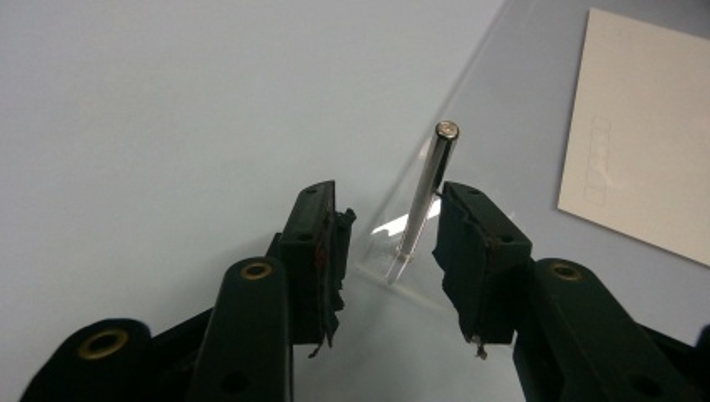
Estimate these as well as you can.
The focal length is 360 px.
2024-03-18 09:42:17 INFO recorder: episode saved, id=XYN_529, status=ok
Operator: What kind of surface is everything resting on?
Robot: A plain, pale bluish-grey flat surface.
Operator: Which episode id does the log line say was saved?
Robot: The saved episode id is XYN_529.
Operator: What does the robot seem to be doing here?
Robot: It seems to be reaching its open gripper toward something to pick it up.
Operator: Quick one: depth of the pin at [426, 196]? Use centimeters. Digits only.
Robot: 9.1
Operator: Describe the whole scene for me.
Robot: Two dark gripper fingers with worn, ragged pads reach in from the bottom of the view. A shiny metal rod stands near them by a clear, see-through sheet or plate on a pale surface. Part of a flat beige panel shows at the upper right.
